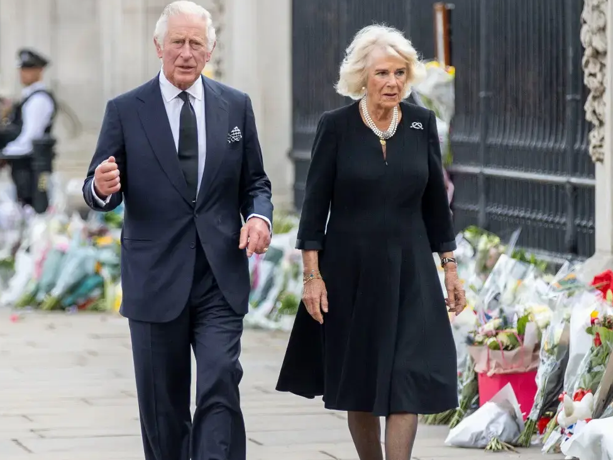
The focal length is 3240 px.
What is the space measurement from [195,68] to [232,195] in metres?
0.48

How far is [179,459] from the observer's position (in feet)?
34.6

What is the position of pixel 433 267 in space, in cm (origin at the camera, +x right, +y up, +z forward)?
(42, -13, 1083)

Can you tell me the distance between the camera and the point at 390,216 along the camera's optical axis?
422 inches

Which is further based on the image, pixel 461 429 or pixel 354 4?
pixel 354 4

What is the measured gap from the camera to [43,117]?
1217 inches

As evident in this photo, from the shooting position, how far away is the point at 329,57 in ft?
90.4

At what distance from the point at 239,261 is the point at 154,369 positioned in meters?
0.45

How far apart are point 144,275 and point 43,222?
1571cm

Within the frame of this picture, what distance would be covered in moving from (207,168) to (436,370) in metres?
1.05

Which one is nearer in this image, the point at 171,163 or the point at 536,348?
the point at 171,163

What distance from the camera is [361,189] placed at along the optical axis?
10736 mm

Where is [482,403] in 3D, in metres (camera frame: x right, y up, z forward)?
(0.78, -0.76, 14.31)

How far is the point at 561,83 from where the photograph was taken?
18494 millimetres

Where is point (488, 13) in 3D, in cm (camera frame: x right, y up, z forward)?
(116, 138, 2076)

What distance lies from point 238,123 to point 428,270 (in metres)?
0.81

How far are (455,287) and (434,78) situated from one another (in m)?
6.87

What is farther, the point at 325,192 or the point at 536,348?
the point at 536,348

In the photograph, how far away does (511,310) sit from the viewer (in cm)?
1453

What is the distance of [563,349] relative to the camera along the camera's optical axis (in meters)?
13.7

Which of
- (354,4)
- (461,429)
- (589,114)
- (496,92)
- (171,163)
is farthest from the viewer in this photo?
(354,4)

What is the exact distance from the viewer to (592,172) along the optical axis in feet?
57.8

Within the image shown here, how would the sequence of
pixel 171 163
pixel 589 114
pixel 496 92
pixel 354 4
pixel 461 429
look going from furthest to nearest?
pixel 354 4 > pixel 496 92 > pixel 589 114 > pixel 461 429 > pixel 171 163
